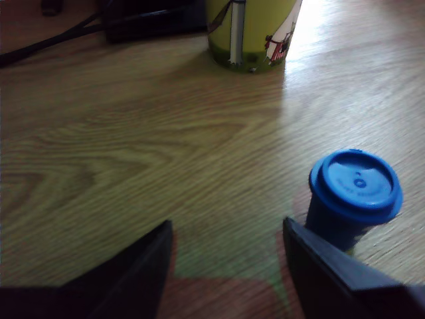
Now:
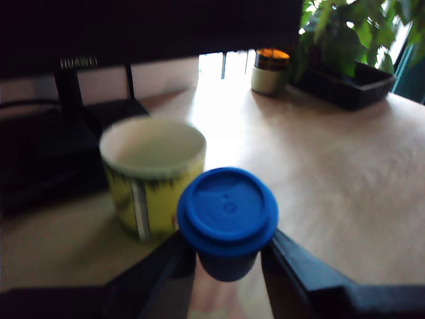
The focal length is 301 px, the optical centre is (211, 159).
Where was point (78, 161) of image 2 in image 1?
[171, 4]
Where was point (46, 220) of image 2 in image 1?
[143, 48]
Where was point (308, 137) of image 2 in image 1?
[416, 11]
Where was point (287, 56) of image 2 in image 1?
out of view
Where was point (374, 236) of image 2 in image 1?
out of view
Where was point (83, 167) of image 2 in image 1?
[175, 10]
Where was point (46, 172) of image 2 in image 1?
[142, 9]
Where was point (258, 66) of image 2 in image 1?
out of view
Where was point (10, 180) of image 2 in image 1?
[111, 13]
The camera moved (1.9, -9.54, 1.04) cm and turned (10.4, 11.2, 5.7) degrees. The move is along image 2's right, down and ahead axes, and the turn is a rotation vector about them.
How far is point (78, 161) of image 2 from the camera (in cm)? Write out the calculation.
Match in image 1: (171, 4)
Lens distortion: small
Without the rotation = (171, 4) rotated by (-10.4, -11.2, -5.7) degrees = (101, 70)
Shift in y = 70 - 161 = -91 px
Pixels from centre = 70 - 159 = -89 px
Depth = (focal length * move down - pixels from centre * move ahead) / shift = (301 * (-9.54) - (-89) * 1.04) / (-91) = (-2871.54 - (-92.56)) / (-91) = -2778.98 / (-91) = 30.5 cm
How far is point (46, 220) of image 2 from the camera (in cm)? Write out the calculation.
Match in image 1: (143, 48)
Lens distortion: small
Without the rotation = (143, 48) rotated by (-10.4, -11.2, -5.7) degrees = (74, 112)
Shift in y = 112 - 220 = -108 px
Pixels from centre = 112 - 159 = -47 px
Depth = (focal length * move down - pixels from centre * move ahead) / shift = (301 * (-9.54) - (-47) * 1.04) / (-108) = (-2871.54 - (-48.88)) / (-108) = -2822.66 / (-108) = 26.1 cm
